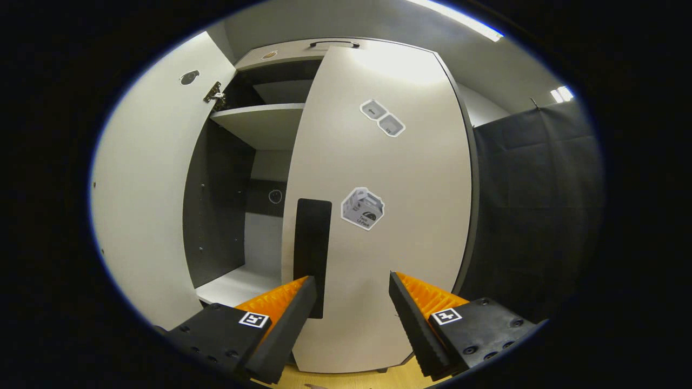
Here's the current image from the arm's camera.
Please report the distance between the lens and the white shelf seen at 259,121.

12.0 in.

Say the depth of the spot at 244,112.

10.1 in.

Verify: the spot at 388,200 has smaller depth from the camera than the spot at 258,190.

Yes.

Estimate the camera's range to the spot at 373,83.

8.0 in.

